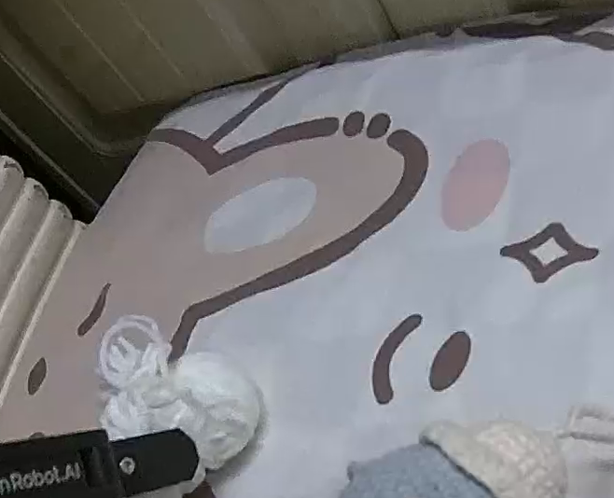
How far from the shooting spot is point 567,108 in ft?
0.925

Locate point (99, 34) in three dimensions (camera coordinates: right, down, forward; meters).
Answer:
(-0.145, -0.148, 0.446)

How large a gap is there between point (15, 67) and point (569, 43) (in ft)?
1.300

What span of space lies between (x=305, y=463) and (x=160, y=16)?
0.302 meters

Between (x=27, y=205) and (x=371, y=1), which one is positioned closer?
(x=371, y=1)

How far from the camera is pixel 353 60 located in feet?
1.264

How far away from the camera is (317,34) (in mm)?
398

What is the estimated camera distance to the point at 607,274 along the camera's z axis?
225 mm

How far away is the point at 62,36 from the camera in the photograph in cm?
45.7

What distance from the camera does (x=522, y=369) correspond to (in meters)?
0.219

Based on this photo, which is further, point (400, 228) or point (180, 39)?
point (180, 39)

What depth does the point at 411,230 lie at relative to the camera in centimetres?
28.4

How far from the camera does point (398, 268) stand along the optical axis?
10.86 inches

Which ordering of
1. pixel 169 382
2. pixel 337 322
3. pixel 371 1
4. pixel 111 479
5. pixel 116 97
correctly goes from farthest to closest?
pixel 116 97 → pixel 371 1 → pixel 337 322 → pixel 169 382 → pixel 111 479

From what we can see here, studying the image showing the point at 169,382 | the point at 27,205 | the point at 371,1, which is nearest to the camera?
the point at 169,382

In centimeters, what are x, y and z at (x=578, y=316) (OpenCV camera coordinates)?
(9.1, 2.2, 22.1)

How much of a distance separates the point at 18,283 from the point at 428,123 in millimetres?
272

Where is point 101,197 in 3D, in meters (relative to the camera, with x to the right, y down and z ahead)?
(-0.174, -0.047, 0.570)

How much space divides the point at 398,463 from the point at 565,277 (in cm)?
13.3

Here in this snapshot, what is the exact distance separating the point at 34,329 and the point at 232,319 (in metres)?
0.178

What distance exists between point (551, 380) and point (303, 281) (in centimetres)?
12.2

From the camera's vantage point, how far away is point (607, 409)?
0.195m

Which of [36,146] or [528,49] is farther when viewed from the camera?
[36,146]
